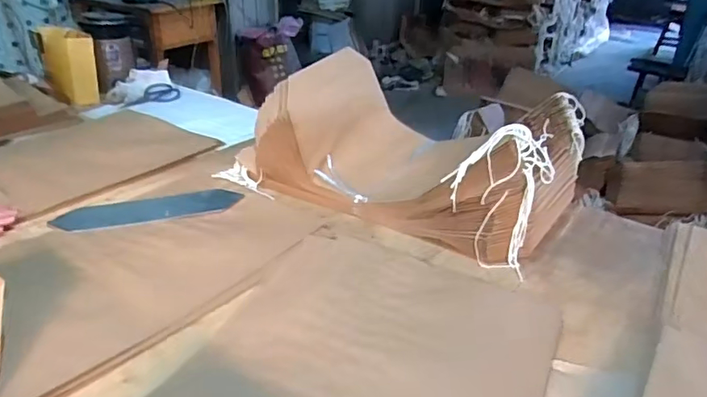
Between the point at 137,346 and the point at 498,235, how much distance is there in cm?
57.6

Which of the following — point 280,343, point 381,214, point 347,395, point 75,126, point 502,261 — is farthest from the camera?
point 75,126

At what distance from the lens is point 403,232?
1012mm

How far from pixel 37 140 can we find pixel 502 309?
114.3 centimetres

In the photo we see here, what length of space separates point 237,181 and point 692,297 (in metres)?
0.86

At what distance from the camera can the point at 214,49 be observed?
278.3cm

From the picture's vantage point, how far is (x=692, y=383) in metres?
0.64

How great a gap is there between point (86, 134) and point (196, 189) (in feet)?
1.43

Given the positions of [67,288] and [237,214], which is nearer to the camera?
[67,288]

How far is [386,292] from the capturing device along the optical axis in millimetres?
773

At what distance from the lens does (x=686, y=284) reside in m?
0.88

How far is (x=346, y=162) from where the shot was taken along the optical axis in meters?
1.19

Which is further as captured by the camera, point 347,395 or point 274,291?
point 274,291

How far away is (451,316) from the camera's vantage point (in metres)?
0.74

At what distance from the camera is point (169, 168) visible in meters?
1.23

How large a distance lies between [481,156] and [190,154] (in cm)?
74.0

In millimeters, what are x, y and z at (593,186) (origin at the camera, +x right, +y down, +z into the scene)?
(1066, -52, 2412)

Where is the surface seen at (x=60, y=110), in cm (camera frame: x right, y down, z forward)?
(-78.1, -23.4, 145.0)

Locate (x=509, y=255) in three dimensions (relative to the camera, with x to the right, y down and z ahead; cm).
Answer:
(26.4, 9.6, 91.9)

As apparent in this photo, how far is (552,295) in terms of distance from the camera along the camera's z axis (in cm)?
83.6

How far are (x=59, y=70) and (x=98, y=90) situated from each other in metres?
0.13

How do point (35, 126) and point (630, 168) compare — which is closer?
point (35, 126)

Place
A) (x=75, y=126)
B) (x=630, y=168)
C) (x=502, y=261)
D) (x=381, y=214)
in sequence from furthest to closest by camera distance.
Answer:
1. (x=630, y=168)
2. (x=75, y=126)
3. (x=381, y=214)
4. (x=502, y=261)
